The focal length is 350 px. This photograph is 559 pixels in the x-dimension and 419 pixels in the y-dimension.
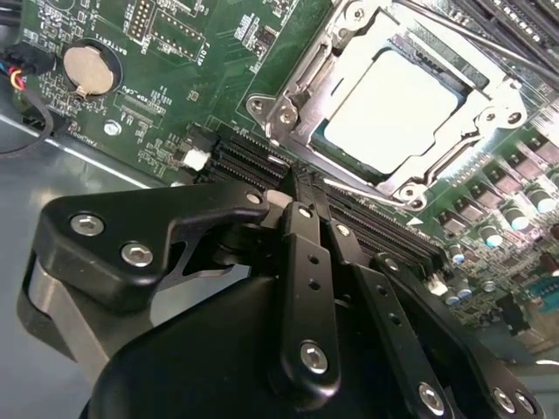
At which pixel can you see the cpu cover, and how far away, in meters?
[493, 109], 0.137 meters

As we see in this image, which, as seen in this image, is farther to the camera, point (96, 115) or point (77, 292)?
point (96, 115)

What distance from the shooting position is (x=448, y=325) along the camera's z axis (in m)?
0.097

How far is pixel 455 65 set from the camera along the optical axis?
133mm

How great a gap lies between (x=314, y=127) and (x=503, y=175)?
0.296ft

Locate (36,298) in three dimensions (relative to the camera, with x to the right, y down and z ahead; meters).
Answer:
(-0.051, 0.019, 0.073)

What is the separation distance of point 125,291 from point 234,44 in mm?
107

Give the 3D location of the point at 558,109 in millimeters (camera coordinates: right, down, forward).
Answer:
(116, -41, 142)

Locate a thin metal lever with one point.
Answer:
[489,48]

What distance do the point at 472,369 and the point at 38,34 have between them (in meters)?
0.188

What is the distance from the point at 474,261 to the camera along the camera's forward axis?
0.199m

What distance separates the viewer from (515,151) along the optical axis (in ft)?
0.506

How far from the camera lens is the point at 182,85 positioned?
0.482ft

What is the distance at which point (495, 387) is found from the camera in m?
0.080

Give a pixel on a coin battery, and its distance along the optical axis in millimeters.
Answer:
(91,70), 139 millimeters

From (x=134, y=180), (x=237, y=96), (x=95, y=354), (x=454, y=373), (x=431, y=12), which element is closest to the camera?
(x=95, y=354)

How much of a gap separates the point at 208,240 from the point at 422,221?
0.410 feet

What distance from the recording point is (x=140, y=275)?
66mm

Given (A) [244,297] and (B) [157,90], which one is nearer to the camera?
(A) [244,297]

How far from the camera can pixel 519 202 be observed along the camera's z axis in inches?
6.75
